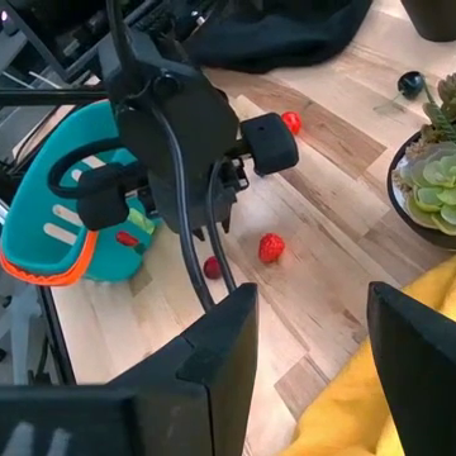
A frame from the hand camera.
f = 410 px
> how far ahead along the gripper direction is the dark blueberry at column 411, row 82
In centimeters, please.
31.9 centimeters
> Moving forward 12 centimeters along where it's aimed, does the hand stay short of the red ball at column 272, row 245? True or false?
True
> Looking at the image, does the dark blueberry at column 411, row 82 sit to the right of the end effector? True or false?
True
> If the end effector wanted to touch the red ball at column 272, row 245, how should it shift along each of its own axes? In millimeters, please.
Left by 17 millimeters, then down by 93 millimeters, then forward by 257 millimeters
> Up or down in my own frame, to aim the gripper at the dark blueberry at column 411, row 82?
Up
